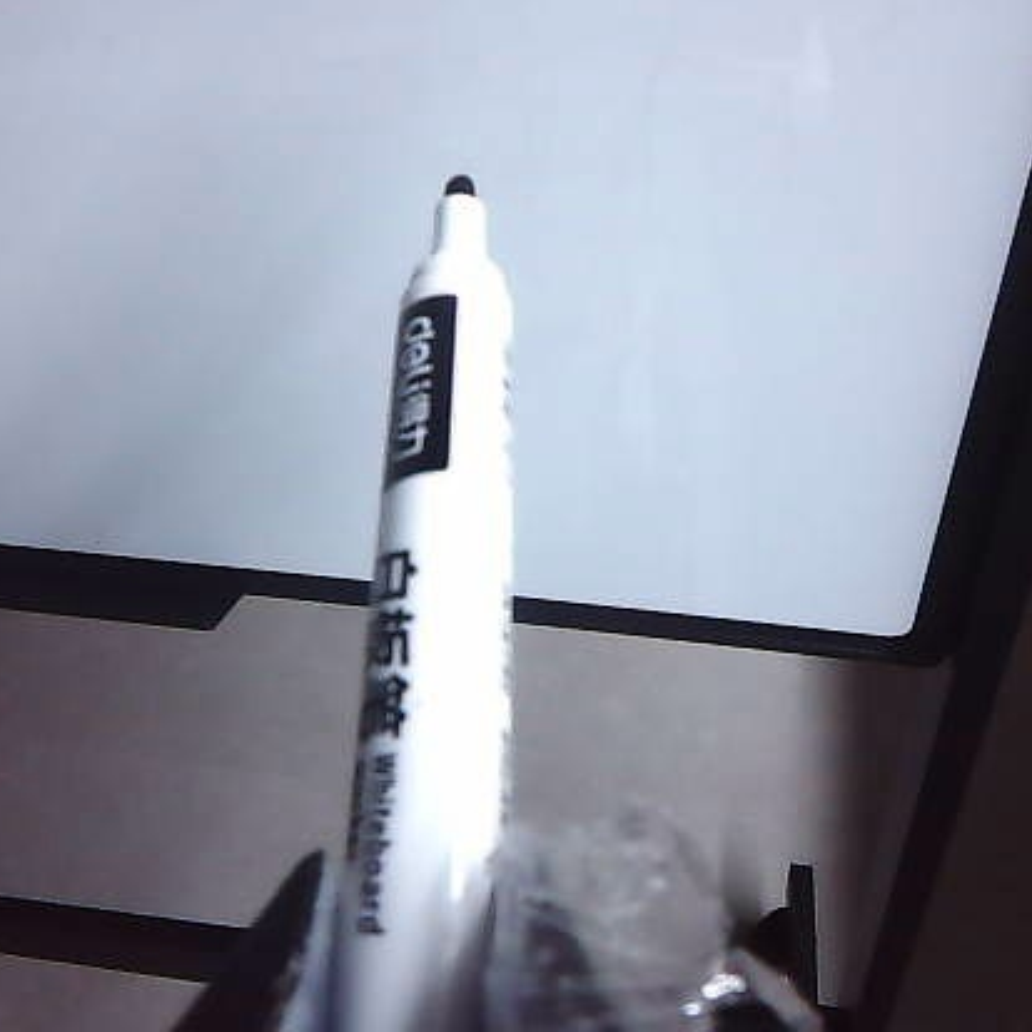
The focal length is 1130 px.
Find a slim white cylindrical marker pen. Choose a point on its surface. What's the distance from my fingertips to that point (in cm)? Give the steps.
Where the fingertips would meet: pixel (426, 871), depth: about 9.6 cm
Slim white cylindrical marker pen: pixel (432, 726), depth: about 10.5 cm
Ahead = object depth - fingertip depth = 10.5 - 9.6 = 0.9 cm
Right of the fingertips: about 0.0 cm
Down from the fingertips: about -1.0 cm
Straight-line distance = sqrt(ahead^2 + right^2 + down^2) = sqrt(0.9^2 + 0.0^2 + (-1.0)^2) = 1.3 cm
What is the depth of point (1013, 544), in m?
0.448
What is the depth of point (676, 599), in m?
0.516
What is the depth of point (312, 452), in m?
0.493
